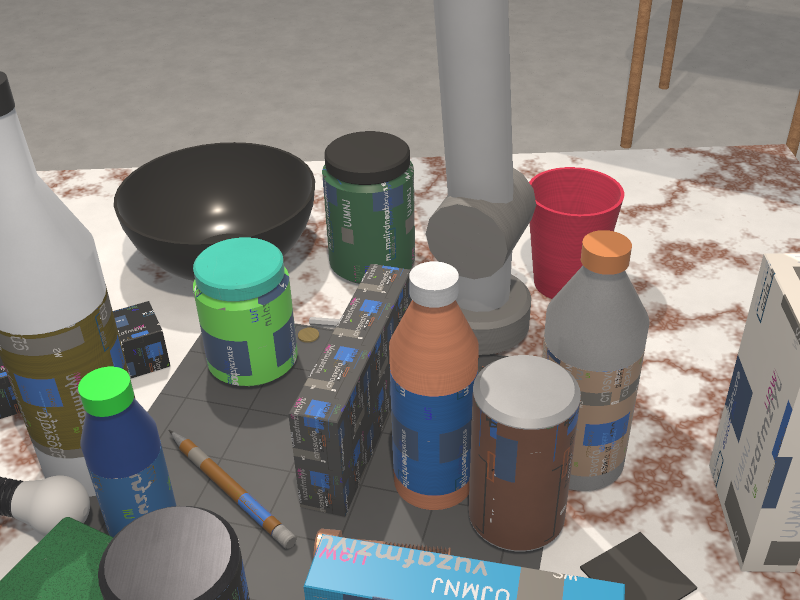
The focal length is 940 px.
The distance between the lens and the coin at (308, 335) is 80.9 cm.
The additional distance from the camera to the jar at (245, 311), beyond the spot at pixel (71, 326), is 12.1 cm.
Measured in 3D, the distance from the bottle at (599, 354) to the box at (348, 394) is 16.4 cm.
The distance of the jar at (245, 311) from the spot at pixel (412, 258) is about 21.9 cm.
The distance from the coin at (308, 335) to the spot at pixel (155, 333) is 12.9 cm.
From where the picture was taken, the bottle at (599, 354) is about 59.0 cm away.
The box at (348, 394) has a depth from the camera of 61.6 cm.
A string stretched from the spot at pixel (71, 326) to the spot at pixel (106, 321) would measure 3.0 cm.
